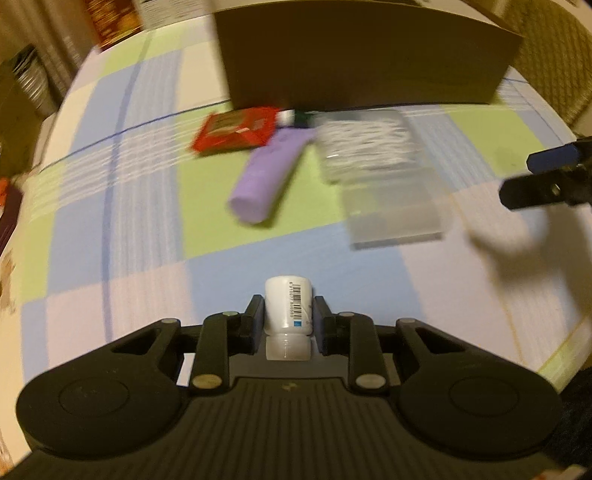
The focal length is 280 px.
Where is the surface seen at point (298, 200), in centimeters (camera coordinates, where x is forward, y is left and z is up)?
(20.8, -0.2, 2.9)

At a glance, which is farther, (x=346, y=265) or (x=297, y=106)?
(x=297, y=106)

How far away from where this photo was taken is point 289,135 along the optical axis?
0.224m

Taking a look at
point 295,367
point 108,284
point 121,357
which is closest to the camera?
point 121,357

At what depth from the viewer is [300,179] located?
21.6 cm

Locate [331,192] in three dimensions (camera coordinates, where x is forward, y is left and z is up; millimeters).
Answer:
(211, -27, 37)

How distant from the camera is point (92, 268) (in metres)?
0.183

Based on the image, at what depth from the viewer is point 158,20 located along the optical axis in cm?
35.1

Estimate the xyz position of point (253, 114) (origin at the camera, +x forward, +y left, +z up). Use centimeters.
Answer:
(21.5, 3.5, 10.5)

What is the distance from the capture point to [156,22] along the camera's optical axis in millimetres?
353

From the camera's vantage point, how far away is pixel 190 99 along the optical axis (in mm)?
264

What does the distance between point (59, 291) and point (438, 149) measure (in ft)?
1.217

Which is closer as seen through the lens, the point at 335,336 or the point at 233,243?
the point at 335,336

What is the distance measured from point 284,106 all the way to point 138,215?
158 mm

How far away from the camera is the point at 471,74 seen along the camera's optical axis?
0.734 feet

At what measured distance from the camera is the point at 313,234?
196mm

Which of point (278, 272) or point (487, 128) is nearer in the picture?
point (278, 272)

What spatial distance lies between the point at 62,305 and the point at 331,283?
220 millimetres

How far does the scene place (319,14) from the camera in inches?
5.95

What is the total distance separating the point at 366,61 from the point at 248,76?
0.333 feet

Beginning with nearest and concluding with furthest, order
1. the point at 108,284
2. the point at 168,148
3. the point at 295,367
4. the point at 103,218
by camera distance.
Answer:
the point at 295,367 → the point at 108,284 → the point at 103,218 → the point at 168,148

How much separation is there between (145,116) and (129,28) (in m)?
0.314

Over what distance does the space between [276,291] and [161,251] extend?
102 mm
